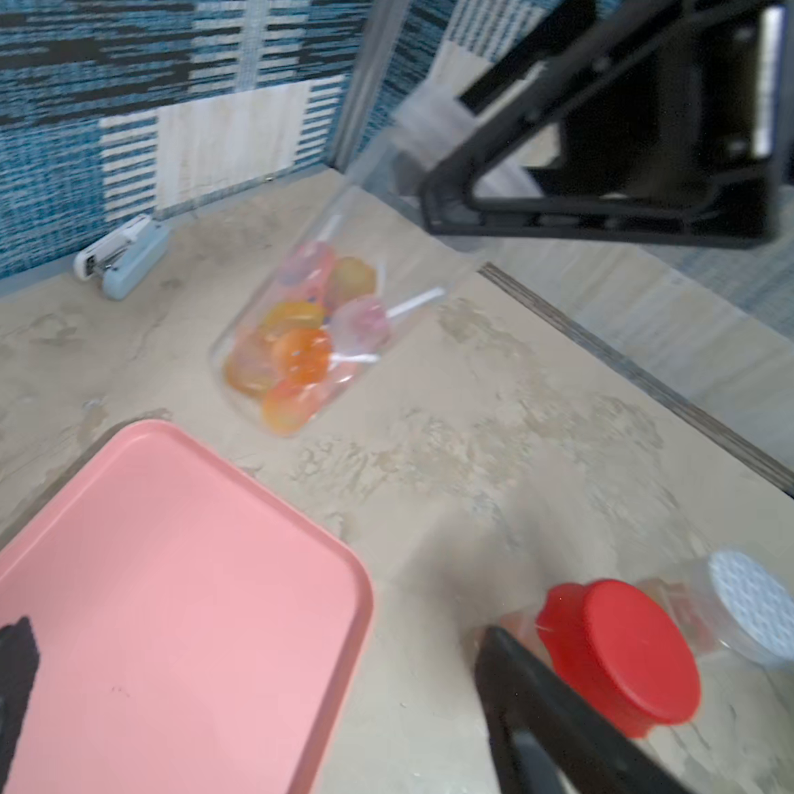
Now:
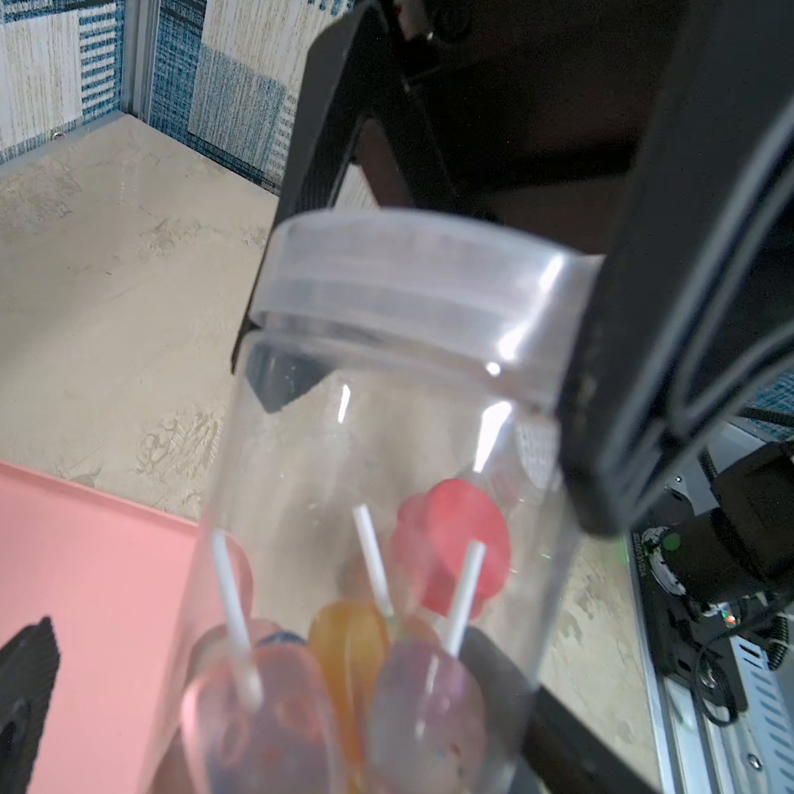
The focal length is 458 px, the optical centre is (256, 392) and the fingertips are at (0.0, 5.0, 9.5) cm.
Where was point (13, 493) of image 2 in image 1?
[193, 464]
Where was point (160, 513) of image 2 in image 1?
[305, 518]
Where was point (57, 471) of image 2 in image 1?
[228, 457]
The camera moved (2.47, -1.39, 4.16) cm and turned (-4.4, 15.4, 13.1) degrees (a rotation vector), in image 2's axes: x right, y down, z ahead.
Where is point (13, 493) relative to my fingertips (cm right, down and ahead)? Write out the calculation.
Match in image 1: (193, 464)
Lens distortion: small
Corrected for the turn = (193, 464) rotated by (4.4, -15.4, -13.1) degrees = (78, 460)
Disparity in x = 78 − 13 = 65 px
Pixels from centre = 78 − 256 = -178 px
Depth = (focal length × move right − pixels from centre × move ahead) ÷ disparity = (458 × 2.47 − (-178) × 4.16) ÷ 65 = (1131.26 − (-740.48)) ÷ 65 = 1871.74 ÷ 65 = 28.8 cm
Right of the camera ≈ -15.3 cm
Down from the camera ≈ 5.9 cm
Offset = (right, down, depth) − fingertips = (-15.3, 5.9, 28.8) − (0.0, 5.0, 9.5) = (-15.3, 0.9, 19.3) cm
Between the fingers? no
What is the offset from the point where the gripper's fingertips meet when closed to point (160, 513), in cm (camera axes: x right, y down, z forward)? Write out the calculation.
Match in image 1: (305, 518)
Lens distortion: small
Corrected for the turn = (305, 518) rotated by (4.4, -15.4, -13.1) degrees = (205, 481)
Disparity in x = 205 − 160 = 45 px
Pixels from centre = 205 − 256 = -51 px
Depth = (focal length × move right − pixels from centre × move ahead) ÷ disparity = (458 × 2.47 − (-51) × 4.16) ÷ 45 = (1131.26 − (-212.16)) ÷ 45 = 1343.42 ÷ 45 = 29.9 cm
Right of the camera ≈ -6.3 cm
Down from the camera ≈ 7.4 cm
Offset = (right, down, depth) − fingertips = (-6.3, 7.4, 29.9) − (0.0, 5.0, 9.5) = (-6.3, 2.4, 20.4) cm
Between the fingers? no
